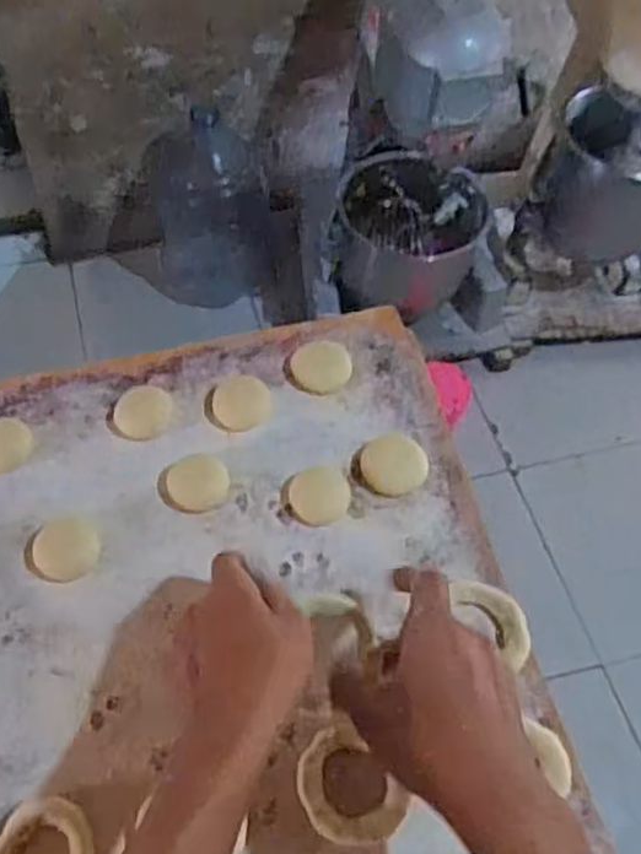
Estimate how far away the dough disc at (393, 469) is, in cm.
54.2
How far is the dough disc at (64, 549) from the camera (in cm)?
52.2
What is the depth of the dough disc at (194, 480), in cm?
54.4
